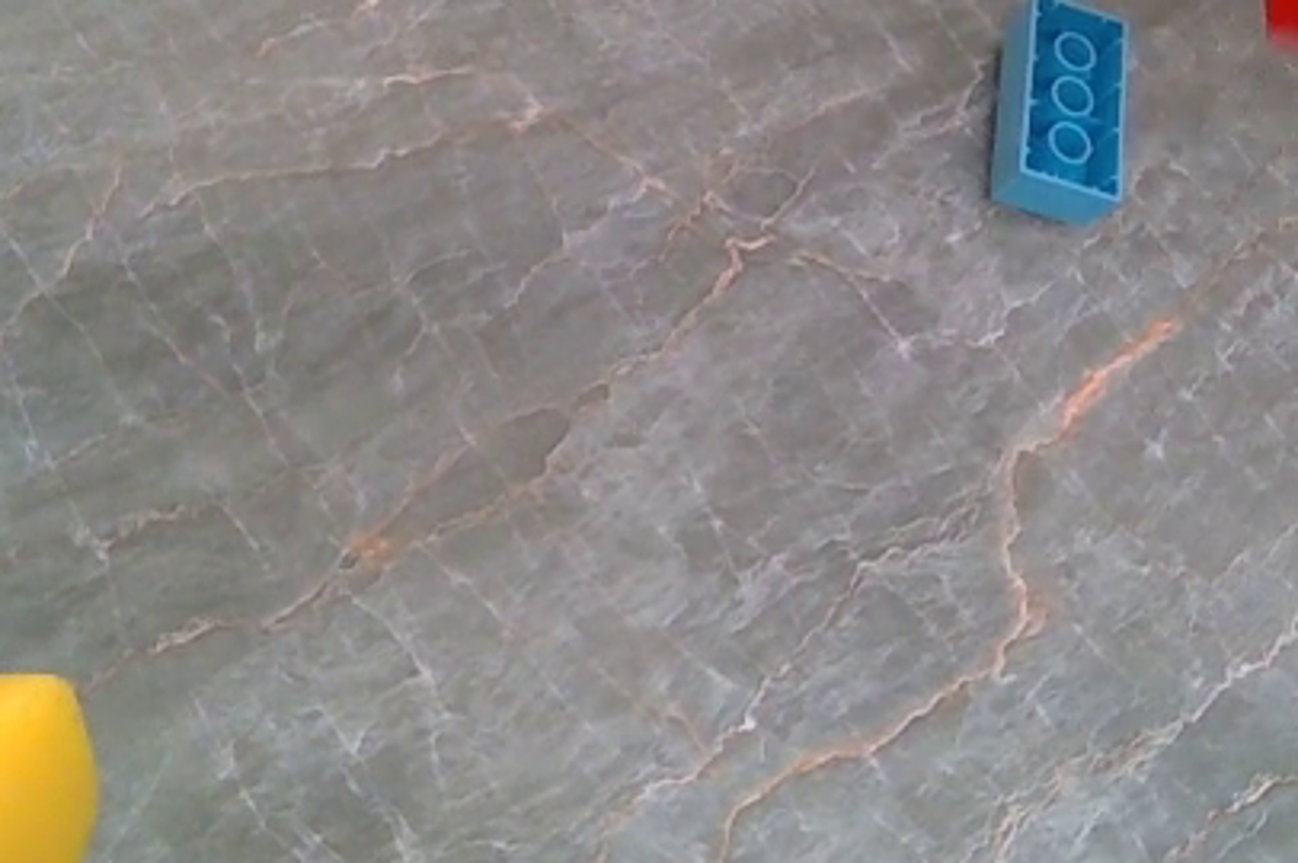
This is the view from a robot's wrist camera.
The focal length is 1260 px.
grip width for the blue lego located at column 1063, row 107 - 3.7 centimetres.
